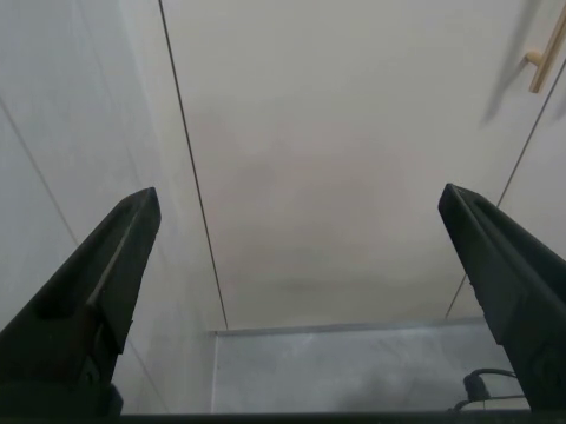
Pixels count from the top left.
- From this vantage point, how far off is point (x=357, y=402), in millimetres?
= 667
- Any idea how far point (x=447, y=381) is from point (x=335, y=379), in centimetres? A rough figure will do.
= 21
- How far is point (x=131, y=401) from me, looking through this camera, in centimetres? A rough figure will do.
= 35
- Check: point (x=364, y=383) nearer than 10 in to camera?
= No
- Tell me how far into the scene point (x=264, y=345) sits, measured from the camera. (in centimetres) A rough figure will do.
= 72
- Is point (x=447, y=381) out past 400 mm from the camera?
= Yes
